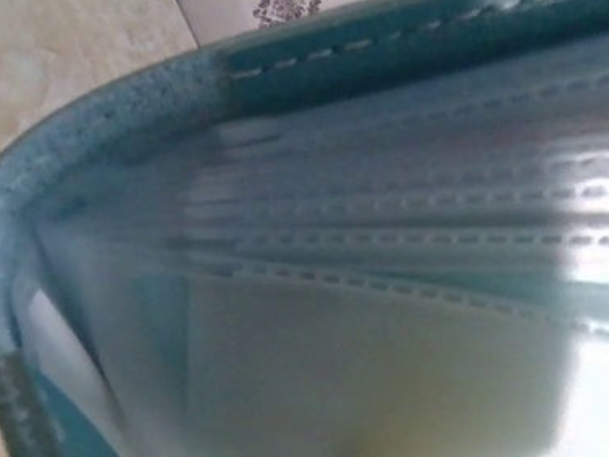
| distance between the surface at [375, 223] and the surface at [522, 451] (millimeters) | 44 |
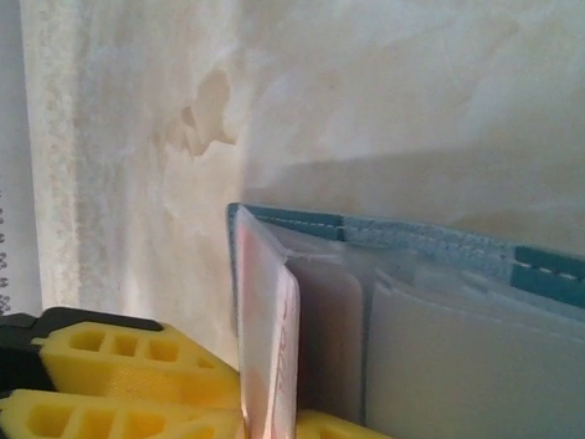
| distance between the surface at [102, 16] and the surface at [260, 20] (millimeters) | 182 |
